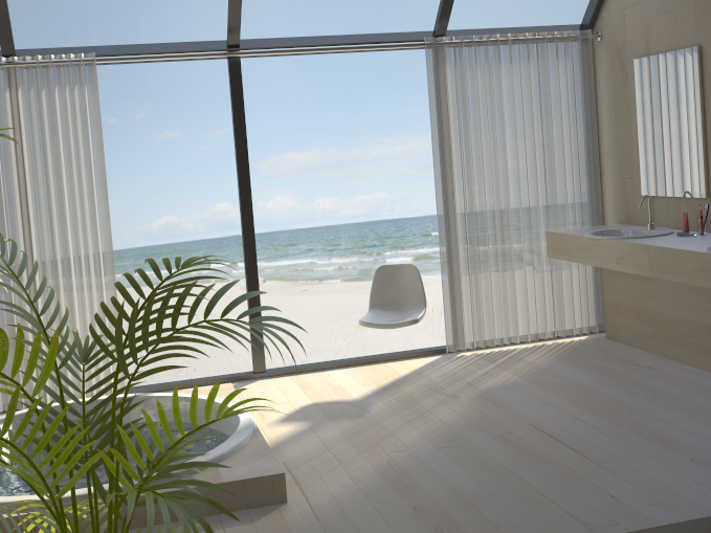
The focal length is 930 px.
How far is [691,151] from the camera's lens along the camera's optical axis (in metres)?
5.41

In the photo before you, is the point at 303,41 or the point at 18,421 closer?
the point at 18,421

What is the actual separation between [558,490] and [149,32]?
13.4 metres

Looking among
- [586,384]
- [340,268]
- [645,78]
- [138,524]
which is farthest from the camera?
[340,268]

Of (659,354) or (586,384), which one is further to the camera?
(659,354)

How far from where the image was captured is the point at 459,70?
606 cm

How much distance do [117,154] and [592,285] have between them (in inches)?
427

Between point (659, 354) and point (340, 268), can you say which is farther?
point (340, 268)

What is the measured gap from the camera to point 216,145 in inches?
626

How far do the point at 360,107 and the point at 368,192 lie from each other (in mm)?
1498

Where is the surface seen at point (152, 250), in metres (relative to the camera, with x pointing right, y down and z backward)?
(-3.47, -0.27, -15.81)

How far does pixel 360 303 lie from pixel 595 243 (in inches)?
436

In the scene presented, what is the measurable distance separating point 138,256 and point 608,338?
10849 mm

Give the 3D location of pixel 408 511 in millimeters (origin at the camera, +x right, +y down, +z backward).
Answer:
(205, 941, -3648)

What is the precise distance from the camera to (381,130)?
16.2 meters

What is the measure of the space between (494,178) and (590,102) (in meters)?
0.86

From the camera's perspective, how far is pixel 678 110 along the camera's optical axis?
5.48m

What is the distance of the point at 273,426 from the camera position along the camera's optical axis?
4903mm

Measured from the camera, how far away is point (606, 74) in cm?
623

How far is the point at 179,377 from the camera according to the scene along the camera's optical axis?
53.0 feet

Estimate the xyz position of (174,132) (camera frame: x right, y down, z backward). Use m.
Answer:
(-3.10, -2.29, -15.71)

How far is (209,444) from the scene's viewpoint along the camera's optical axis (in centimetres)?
461

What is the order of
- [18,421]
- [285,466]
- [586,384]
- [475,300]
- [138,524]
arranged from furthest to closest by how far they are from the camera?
[475,300] → [586,384] → [18,421] → [285,466] → [138,524]
